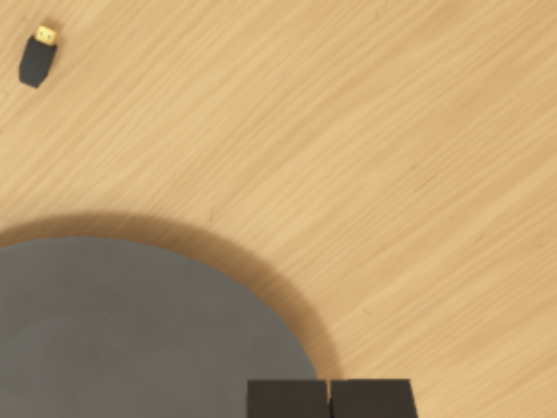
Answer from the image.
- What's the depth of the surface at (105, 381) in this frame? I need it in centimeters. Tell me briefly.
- The surface at (105, 381) sits about 43.7 centimeters away.
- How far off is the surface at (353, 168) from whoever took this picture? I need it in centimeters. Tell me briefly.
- The surface at (353, 168) sits about 38.3 centimeters away.
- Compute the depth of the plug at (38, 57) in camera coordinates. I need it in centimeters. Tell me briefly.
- Its depth is about 34.6 centimeters.
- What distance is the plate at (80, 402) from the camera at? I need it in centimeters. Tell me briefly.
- Looks like 44.3 centimeters.
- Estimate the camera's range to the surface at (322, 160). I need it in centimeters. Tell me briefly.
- The depth is 38.1 centimeters.
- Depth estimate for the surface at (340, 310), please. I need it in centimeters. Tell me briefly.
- 42.3 centimeters, roughly.
